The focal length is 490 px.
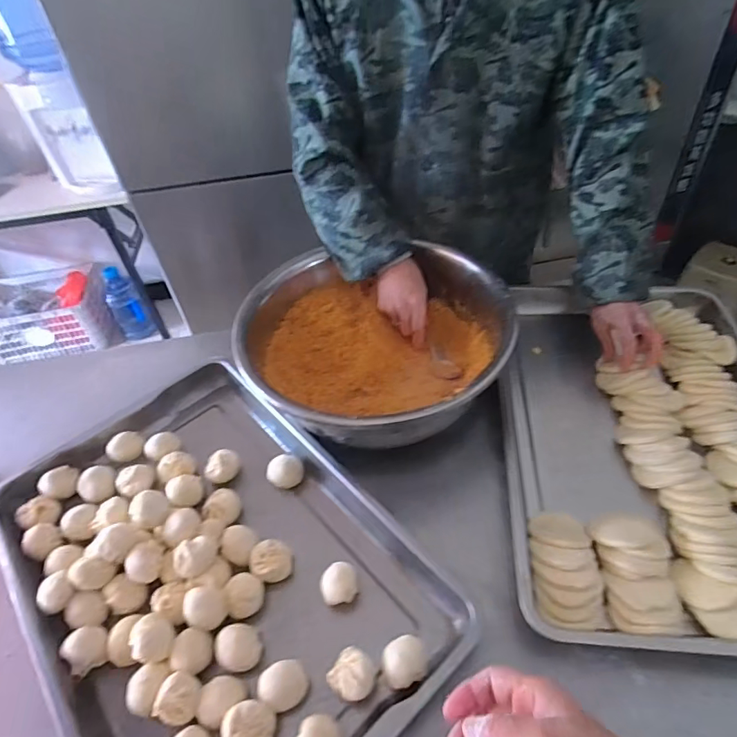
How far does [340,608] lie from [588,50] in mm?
825

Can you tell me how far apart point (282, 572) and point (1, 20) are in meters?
1.661

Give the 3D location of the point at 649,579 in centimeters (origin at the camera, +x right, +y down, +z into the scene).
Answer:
(31.5, 23.6, 54.9)

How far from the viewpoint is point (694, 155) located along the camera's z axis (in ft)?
5.149

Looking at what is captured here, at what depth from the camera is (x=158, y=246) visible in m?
2.149

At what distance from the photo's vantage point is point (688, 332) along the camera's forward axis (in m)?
0.802

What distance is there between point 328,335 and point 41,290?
1.831 metres

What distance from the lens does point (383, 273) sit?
0.824 meters

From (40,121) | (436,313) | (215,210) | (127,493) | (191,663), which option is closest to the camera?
(191,663)

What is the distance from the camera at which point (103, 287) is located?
198.9 cm

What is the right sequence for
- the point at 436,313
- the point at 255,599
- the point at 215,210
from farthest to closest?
the point at 215,210
the point at 436,313
the point at 255,599

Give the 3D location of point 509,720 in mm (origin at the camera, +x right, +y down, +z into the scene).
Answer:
(90, 225, 313)

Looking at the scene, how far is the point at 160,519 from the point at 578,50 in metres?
0.877

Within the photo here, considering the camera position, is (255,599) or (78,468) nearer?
(255,599)

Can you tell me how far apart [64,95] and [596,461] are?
174.9 cm

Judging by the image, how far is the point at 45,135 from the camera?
1544 millimetres

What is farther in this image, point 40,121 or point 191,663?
point 40,121

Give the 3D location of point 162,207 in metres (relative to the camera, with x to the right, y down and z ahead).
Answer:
(-0.866, -0.680, 2.061)

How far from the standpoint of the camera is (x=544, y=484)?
663 millimetres

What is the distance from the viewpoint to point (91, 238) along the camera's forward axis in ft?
6.620

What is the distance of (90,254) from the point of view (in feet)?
6.709

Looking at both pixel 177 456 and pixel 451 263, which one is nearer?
pixel 177 456

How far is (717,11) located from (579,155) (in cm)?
107.6
